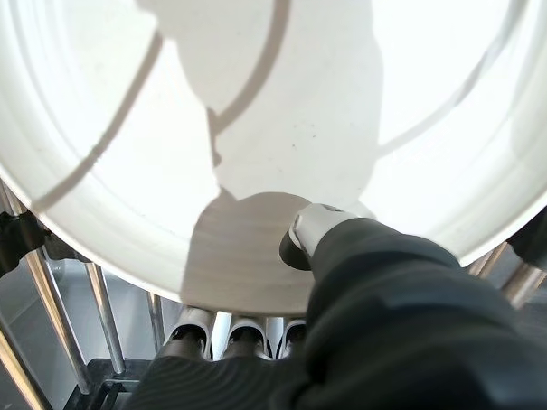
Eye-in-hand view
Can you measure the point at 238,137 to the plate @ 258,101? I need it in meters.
about 0.017 m
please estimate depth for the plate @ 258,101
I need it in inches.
about 4.5 in
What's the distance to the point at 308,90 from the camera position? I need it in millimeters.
about 114 mm
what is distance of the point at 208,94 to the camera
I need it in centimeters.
about 11.2 cm
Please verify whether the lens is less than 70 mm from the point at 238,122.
no
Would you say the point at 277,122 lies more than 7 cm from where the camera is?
yes
